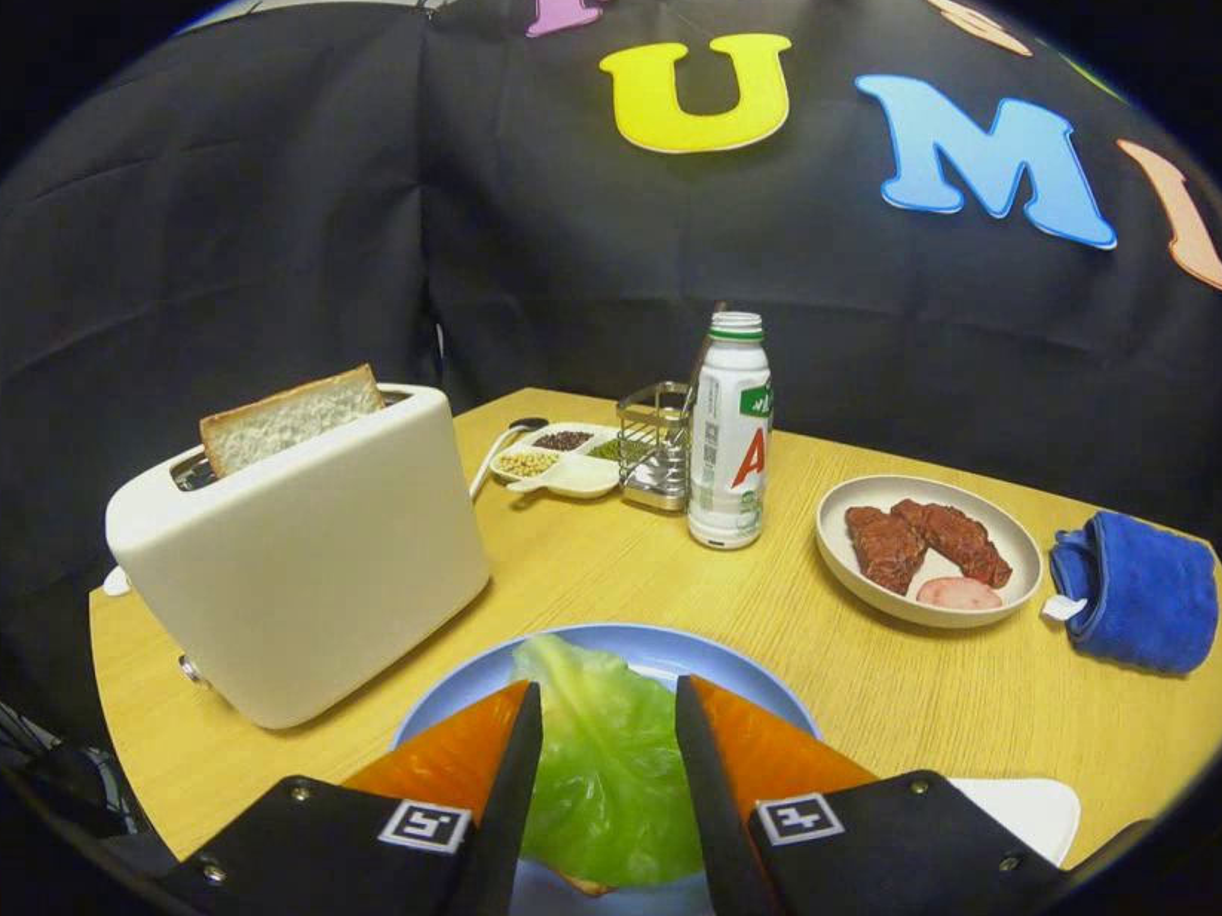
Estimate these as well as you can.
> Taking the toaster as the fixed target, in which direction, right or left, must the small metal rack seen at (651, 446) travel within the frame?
left
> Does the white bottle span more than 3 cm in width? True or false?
true
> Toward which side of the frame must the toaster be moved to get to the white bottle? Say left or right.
right
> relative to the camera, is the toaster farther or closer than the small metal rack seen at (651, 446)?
closer
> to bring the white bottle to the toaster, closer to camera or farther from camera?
closer
